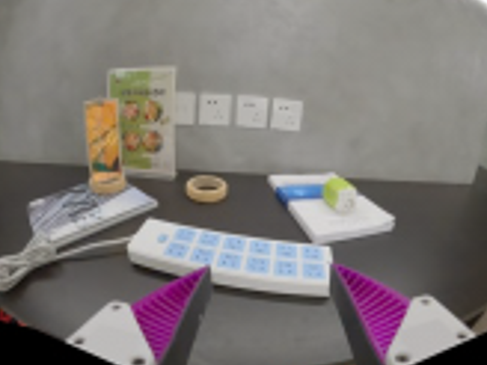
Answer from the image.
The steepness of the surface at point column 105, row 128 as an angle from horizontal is 90°.
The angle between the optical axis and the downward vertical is 66°.
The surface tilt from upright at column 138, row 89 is 1°.
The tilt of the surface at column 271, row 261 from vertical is 88°.
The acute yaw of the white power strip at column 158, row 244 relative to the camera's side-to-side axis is 9°.
